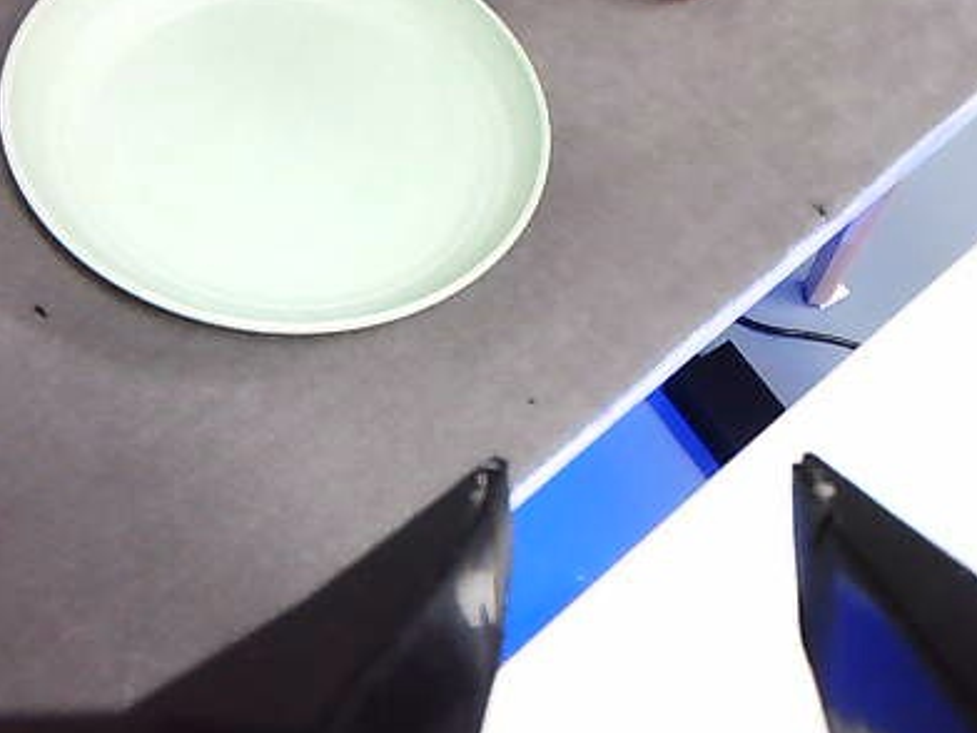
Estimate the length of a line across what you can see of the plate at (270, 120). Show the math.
Actual size ≈ 19.7 cm
Edges: (1, 124), (547, 124)
Size in pixels = 547 - 1 = 546 px
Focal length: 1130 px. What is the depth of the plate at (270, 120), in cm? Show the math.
Distance = focal length * actual size / size in pixels = 1130 * 19.7 / 546 = 40.8 cm
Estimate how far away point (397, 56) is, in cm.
48.5
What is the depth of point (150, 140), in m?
0.430
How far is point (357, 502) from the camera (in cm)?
38.8
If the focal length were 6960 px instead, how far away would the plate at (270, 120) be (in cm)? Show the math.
Distance = focal length * actual size / size in pixels = 6960 * 19.7 / 546 = 251.1 cm
